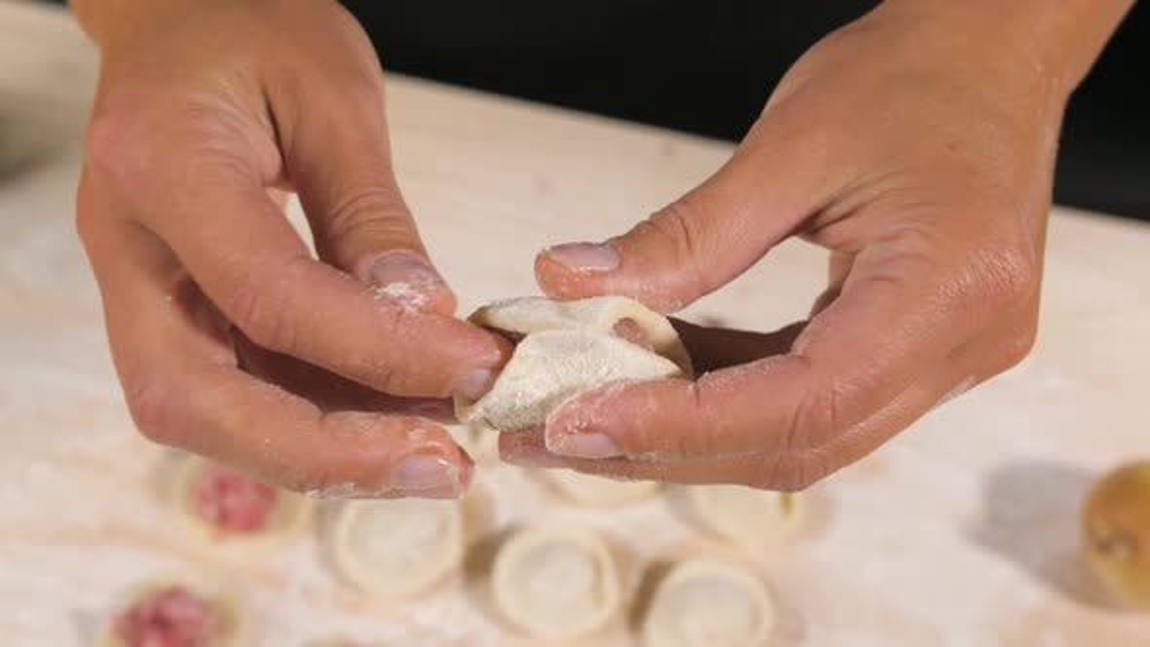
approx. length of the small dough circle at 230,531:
4.0 centimeters
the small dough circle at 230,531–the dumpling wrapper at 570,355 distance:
17.0 centimeters
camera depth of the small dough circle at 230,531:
47.1 centimeters
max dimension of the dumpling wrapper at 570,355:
4.8 centimeters
